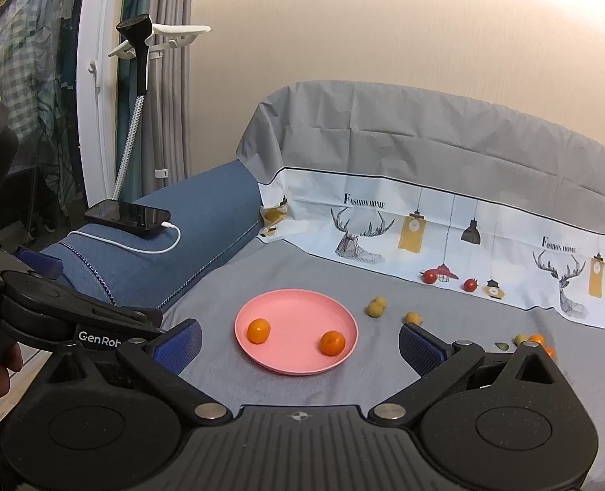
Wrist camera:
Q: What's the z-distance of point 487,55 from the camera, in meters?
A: 0.692 meters from the camera.
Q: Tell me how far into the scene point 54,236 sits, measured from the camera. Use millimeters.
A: Estimated at 1647 millimeters.
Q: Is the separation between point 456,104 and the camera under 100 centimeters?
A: yes
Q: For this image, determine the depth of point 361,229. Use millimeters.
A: Roughly 815 millimeters from the viewpoint.
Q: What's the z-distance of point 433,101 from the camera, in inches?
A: Approximately 28.3 inches.
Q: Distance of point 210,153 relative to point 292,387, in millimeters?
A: That's roughly 1038 millimeters.
